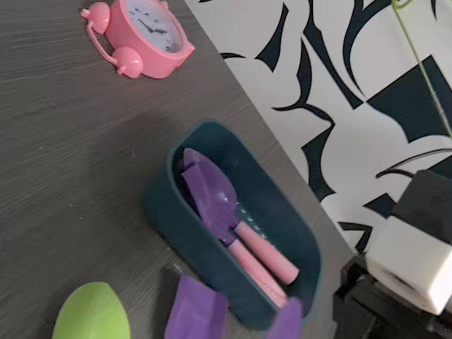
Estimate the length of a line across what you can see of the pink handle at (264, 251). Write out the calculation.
Physical span ~ 10.0 cm
Endpoints: (237, 226), (294, 279)
Apparent span = sqrt((294 - 237)**2 + (279 - 226)**2) = 78 px
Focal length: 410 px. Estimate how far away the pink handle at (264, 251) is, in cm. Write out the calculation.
Distance from the camera = focal length * physical span / apparent span = 410 * 10.0 / 78 = 52.6 cm
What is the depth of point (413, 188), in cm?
17.1
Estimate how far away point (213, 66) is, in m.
0.703
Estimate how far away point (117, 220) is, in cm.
41.6
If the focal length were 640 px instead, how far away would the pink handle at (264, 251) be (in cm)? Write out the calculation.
Distance from the camera = focal length * physical span / apparent span = 640 * 10.0 / 78 = 82.1 cm
